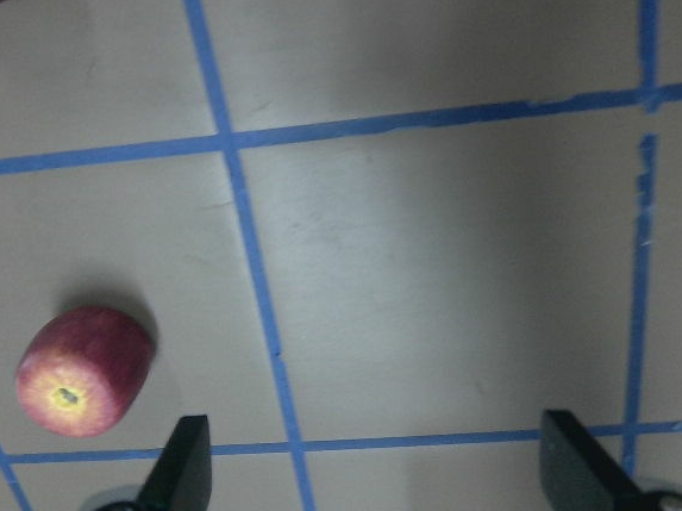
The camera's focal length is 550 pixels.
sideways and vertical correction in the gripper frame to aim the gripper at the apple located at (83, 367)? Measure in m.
0.159 metres to the left, 0.044 metres down
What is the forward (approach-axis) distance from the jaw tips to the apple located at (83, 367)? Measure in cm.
16.0 centimetres
